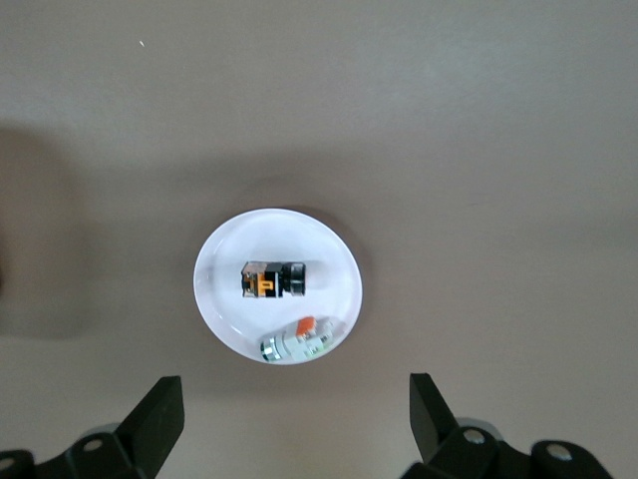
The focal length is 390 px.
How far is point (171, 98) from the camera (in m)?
0.39
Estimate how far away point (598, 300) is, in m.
0.42
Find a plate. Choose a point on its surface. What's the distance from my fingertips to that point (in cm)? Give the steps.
Where the fingertips would meet: pixel (295, 381), depth ≈ 16.4 cm
Plate: pixel (271, 235), depth ≈ 41.6 cm
Ahead = object depth − fingertip depth = 41.6 − 16.4 = 25.2 cm
Right of the fingertips ≈ -4.2 cm
Down from the fingertips ≈ -6.6 cm
Distance = √(ahead² + right² + down²) = √(25.2² + (-4.2)² + (-6.6)²) = 26.4 cm
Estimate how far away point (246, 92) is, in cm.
37.9
